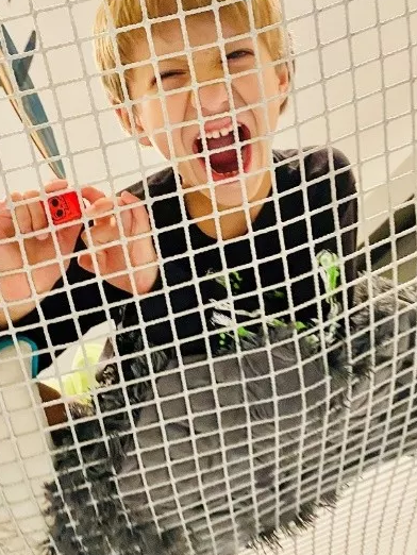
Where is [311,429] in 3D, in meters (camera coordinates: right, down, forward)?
(0.05, 0.08, 0.42)

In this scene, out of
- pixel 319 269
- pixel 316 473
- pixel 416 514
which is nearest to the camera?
pixel 319 269

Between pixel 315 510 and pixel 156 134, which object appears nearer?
pixel 156 134

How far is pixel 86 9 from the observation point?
568mm

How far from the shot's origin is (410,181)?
1.43 feet

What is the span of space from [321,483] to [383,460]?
44 millimetres

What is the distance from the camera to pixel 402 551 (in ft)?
2.11

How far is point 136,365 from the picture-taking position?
0.36 metres

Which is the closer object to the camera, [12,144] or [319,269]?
[319,269]

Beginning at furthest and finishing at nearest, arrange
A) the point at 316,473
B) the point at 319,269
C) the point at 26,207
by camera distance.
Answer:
the point at 316,473 → the point at 319,269 → the point at 26,207

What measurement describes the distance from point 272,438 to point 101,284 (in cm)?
14

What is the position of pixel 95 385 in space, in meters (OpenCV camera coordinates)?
(-0.05, 0.05, 0.37)

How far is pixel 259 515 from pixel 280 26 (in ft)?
0.92

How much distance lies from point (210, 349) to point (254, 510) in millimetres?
133

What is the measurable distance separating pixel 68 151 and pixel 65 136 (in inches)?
0.5

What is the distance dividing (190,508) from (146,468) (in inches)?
2.1

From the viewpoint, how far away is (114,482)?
15.4 inches

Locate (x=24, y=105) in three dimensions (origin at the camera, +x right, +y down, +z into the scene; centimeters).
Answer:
(-8, -7, 33)

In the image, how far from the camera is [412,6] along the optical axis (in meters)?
0.45

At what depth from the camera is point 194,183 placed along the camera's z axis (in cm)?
38

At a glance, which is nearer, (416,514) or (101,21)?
(101,21)

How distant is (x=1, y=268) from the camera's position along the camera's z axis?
329 mm

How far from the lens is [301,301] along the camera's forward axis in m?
0.40
